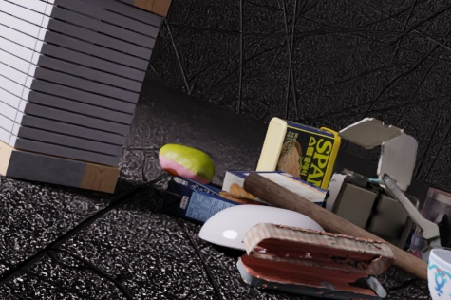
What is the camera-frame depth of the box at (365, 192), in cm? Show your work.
Edge pixels: (372, 117), (372, 233)
Real size across the line of sight ≈ 16.3 cm
Size in the image = 233 - 117 = 116 px
Focal length ≈ 870 px
Distance = focal length · real size / size in the image = 870 · 16.3 / 116 = 122.2 cm
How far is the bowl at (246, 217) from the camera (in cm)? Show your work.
Edge pixels: (198, 235), (324, 230)
Real size across the line of sight ≈ 13.8 cm
Size in the image = √((324 - 198)² + (235 - 230)²) = 126 px
Distance = focal length · real size / size in the image = 870 · 13.8 / 126 = 95.3 cm
